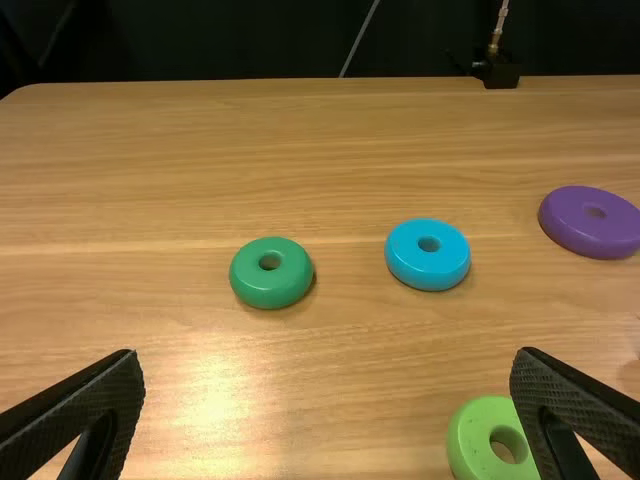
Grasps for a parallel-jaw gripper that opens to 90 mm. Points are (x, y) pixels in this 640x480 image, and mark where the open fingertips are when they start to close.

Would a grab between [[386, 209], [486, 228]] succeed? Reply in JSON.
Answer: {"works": false, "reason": "misses"}

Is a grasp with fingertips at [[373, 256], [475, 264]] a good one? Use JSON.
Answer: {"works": true}

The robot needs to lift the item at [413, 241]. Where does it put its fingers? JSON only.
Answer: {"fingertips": [[371, 246], [482, 274]]}

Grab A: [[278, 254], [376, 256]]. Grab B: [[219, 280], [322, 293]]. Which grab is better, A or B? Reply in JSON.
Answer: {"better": "B", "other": "finger_hits_object"}

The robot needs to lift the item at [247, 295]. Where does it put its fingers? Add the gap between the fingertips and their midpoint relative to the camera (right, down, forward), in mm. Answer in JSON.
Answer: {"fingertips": [[216, 285], [327, 270]], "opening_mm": 78, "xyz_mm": [-36, 28, 277]}

